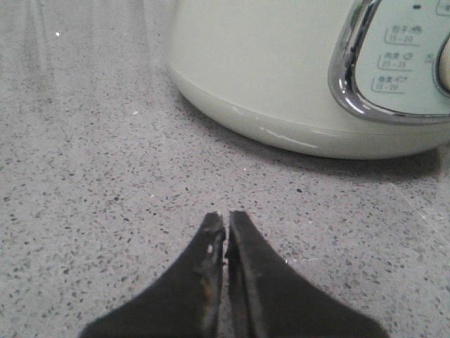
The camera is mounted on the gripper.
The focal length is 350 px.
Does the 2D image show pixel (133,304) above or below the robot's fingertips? below
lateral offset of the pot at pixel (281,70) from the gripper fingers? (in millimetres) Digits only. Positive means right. 31
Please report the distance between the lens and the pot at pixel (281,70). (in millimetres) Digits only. 184
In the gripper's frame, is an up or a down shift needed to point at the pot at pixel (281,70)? up
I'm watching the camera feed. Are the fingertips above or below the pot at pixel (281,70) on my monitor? below
